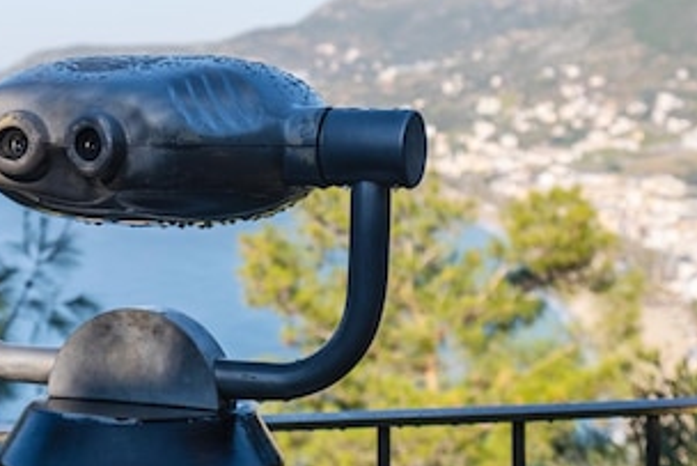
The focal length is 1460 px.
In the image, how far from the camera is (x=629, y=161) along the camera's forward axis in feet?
54.5

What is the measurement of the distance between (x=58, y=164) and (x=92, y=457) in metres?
0.19

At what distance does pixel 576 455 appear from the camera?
7.91 m

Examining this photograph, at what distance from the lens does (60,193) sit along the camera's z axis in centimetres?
92

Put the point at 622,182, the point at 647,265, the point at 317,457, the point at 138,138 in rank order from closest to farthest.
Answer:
the point at 138,138 → the point at 317,457 → the point at 647,265 → the point at 622,182

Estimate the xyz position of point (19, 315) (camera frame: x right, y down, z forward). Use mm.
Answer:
(-1030, 260, 4526)

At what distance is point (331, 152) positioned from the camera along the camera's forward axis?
0.91 m

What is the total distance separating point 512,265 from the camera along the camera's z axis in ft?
38.6

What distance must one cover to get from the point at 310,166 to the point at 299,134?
0.02 m

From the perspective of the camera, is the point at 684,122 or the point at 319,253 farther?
the point at 684,122

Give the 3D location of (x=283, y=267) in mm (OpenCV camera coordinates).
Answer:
(-504, 264, 11229)

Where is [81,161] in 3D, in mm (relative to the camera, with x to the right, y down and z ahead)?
(-164, -43, 883)

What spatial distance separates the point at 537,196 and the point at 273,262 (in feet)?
7.43

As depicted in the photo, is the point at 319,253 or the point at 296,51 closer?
the point at 319,253

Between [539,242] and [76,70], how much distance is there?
1090 centimetres

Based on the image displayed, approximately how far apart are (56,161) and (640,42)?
2012 centimetres

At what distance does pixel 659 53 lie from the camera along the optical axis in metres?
19.7

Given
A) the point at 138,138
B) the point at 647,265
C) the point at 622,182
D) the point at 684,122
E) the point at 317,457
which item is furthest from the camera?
the point at 684,122

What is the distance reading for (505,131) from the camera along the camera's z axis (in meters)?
15.9

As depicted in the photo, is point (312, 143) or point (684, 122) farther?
point (684, 122)

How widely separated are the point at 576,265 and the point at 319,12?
341 inches

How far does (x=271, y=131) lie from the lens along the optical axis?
0.91 metres

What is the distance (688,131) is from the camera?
696 inches
